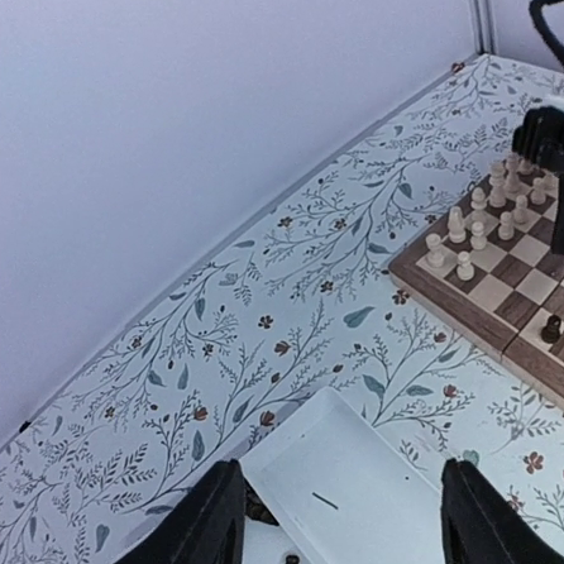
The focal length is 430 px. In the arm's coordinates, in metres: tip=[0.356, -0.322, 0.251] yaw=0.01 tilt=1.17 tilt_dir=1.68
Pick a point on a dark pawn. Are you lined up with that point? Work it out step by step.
Dark pawn: at (551, 331)
Going straight down, the gripper lands at: (423, 541)
Error right in the picture: about 0.120 m
Error up in the picture: about 0.142 m
Picture right, in the arm's axes = (cos(yaw), sin(yaw)) = (cos(0.01), sin(0.01)) = (1.000, 0.010)
Picture up, in the arm's axes = (-sin(yaw), cos(yaw)) = (-0.010, 1.000)
Move = error right * picture right + error up * picture up = 0.120 * (1.000, 0.010) + 0.142 * (-0.010, 1.000) = (0.119, 0.143) m
Goal = tip + move = (0.356, -0.322) + (0.119, 0.143) = (0.475, -0.179) m
Length of the move = sqrt(0.119^2 + 0.143^2) = 0.186 m
Lined up (within 0.02 m)? 0.186 >= 0.02, so no
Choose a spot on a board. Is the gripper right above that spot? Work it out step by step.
Board: at (524, 282)
Going straight down, the gripper lands at: (423, 541)
Error right in the picture: about 0.113 m
Error up in the picture: about 0.200 m
Picture right, in the arm's axes = (cos(yaw), sin(yaw)) = (cos(0.01), sin(0.01)) = (1.000, 0.010)
Picture up, in the arm's axes = (-sin(yaw), cos(yaw)) = (-0.010, 1.000)
Move = error right * picture right + error up * picture up = 0.113 * (1.000, 0.010) + 0.200 * (-0.010, 1.000) = (0.111, 0.201) m
Goal = tip + move = (0.356, -0.322) + (0.111, 0.201) = (0.467, -0.121) m
Length of the move = sqrt(0.111^2 + 0.201^2) = 0.230 m
Lined up (within 0.02 m)? 0.230 >= 0.02, so no
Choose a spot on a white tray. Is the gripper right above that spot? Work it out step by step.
White tray: at (324, 452)
Going straight down, the gripper lands at: (423, 541)
Error right in the picture: about -0.077 m
Error up in the picture: about 0.081 m
Picture right, in the arm's axes = (cos(yaw), sin(yaw)) = (cos(0.01), sin(0.01)) = (1.000, 0.010)
Picture up, in the arm's axes = (-sin(yaw), cos(yaw)) = (-0.010, 1.000)
Move = error right * picture right + error up * picture up = -0.077 * (1.000, 0.010) + 0.081 * (-0.010, 1.000) = (-0.078, 0.080) m
Goal = tip + move = (0.356, -0.322) + (-0.078, 0.080) = (0.278, -0.242) m
Length of the move = sqrt((-0.078)^2 + 0.080^2) = 0.112 m
Lined up (within 0.02 m)? 0.112 >= 0.02, so no
